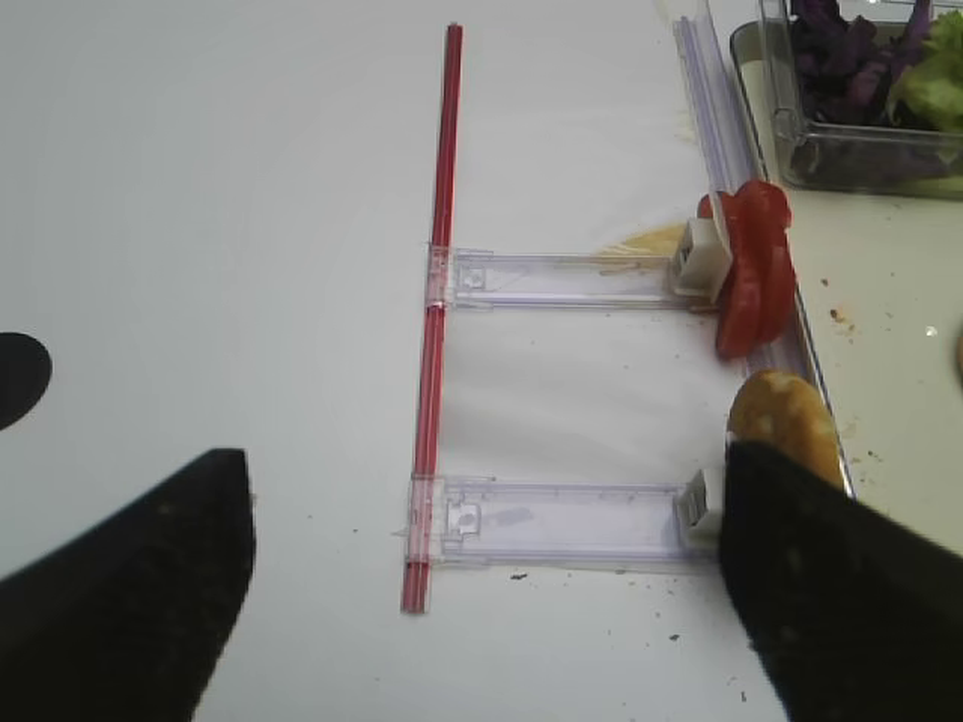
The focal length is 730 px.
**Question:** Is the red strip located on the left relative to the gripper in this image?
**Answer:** Yes

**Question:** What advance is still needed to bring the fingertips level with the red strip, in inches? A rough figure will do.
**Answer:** ~10 inches

